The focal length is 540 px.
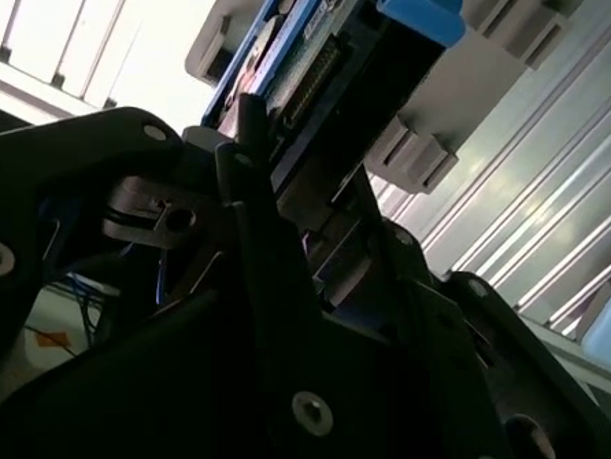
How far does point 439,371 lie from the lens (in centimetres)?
8.6

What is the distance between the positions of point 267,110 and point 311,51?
23 millimetres

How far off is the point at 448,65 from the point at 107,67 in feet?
0.779

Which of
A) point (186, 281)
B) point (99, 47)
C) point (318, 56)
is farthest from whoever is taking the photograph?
point (99, 47)

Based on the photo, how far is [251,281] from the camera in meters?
0.083

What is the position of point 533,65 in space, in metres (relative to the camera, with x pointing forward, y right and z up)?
(0.354, 0.146, 0.106)

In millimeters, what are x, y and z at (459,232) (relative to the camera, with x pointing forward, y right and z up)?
(465, 127, -2)

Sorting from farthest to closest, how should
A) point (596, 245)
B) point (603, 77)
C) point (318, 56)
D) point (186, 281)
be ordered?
1. point (596, 245)
2. point (603, 77)
3. point (318, 56)
4. point (186, 281)

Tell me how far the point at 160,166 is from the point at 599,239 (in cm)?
46.5

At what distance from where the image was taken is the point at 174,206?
108 mm

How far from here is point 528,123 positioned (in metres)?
0.413

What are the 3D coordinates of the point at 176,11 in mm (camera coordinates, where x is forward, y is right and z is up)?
(347, -86, 146)

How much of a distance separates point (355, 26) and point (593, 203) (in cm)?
40.5

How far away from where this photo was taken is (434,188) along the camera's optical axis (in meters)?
0.440

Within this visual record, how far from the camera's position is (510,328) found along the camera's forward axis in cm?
11.8

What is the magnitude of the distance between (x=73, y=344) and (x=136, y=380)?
5.028ft

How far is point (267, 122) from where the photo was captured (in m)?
0.138

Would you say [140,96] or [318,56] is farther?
[140,96]

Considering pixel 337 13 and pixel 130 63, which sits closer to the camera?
pixel 337 13

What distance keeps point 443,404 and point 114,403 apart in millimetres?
45

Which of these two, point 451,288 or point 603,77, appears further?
point 603,77

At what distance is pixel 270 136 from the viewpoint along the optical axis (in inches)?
5.21

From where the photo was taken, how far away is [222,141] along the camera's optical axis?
127mm
